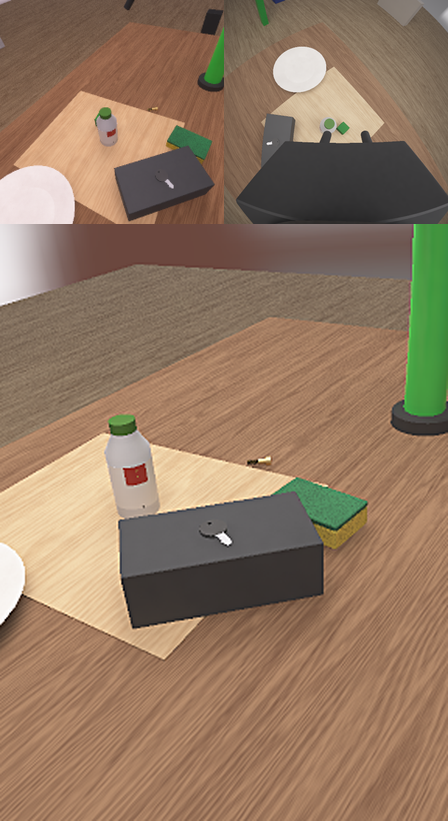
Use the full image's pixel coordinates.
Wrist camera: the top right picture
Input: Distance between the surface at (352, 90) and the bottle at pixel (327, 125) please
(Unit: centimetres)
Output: 22.8
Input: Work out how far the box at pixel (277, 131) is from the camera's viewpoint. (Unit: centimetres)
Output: 40.2
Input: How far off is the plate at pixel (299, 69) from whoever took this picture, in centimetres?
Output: 52.6
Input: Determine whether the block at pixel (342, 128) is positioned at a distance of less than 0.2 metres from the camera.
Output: nope
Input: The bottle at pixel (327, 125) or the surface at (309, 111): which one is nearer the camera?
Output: bottle at pixel (327, 125)
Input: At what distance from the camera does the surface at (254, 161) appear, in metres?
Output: 0.419
